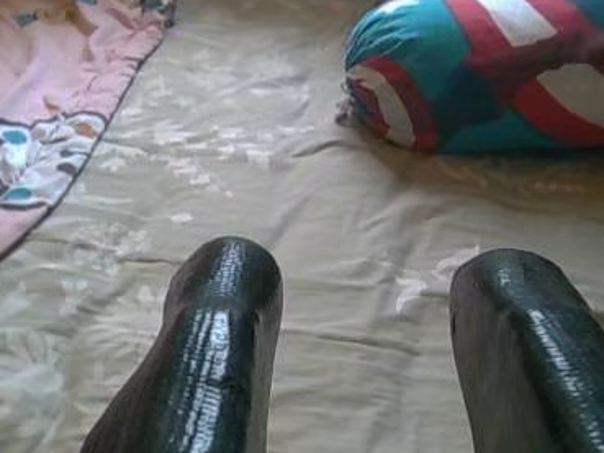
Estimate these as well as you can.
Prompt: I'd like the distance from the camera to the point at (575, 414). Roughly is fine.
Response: 6 centimeters.

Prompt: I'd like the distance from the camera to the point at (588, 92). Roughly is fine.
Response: 79 centimeters.

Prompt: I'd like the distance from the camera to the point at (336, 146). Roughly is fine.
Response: 86 centimeters.

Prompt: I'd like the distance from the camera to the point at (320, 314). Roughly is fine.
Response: 61 centimeters.

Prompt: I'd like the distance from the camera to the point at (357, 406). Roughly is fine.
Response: 53 centimeters.

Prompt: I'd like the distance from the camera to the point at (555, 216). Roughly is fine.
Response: 77 centimeters.

